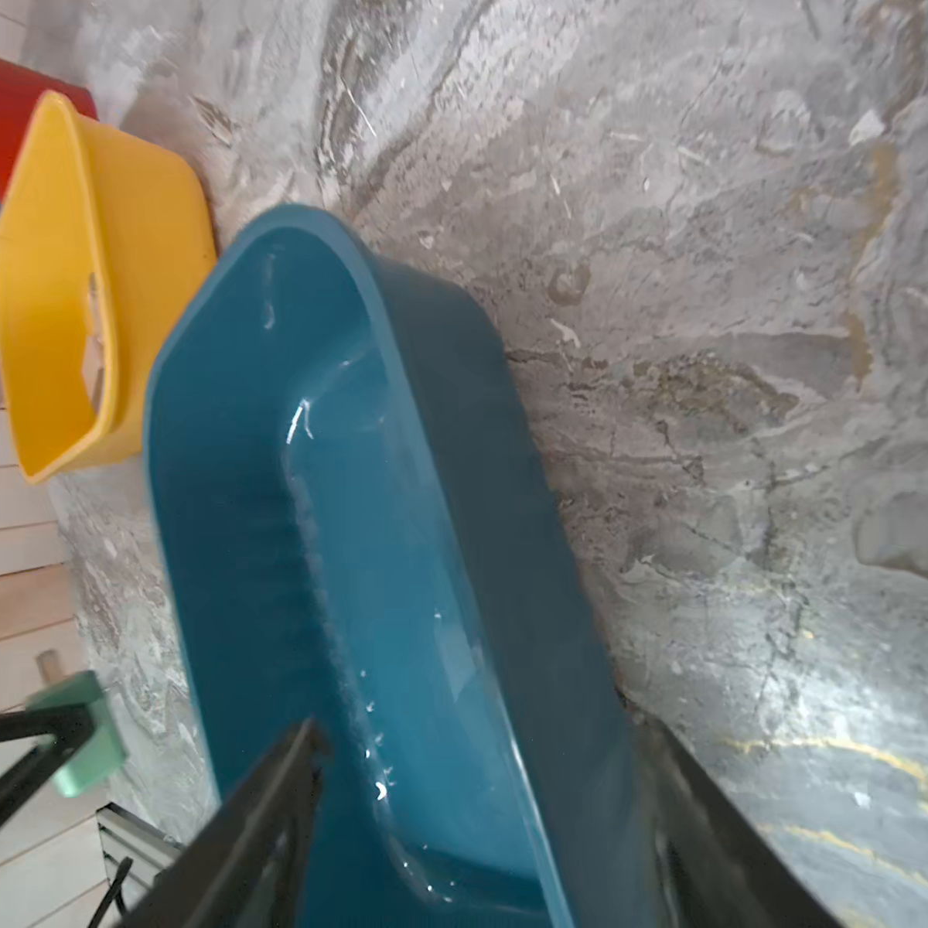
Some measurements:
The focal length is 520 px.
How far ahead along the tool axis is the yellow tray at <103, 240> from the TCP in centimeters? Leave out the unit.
19.2
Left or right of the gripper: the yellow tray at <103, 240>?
left
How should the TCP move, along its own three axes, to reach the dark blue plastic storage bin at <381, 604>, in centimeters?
left by 4.6; down by 6.8; forward by 11.6
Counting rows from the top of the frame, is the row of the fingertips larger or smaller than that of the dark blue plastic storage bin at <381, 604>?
Larger
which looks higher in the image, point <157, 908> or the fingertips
The fingertips
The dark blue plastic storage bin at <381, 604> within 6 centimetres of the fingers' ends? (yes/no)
No
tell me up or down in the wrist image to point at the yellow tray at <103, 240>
up
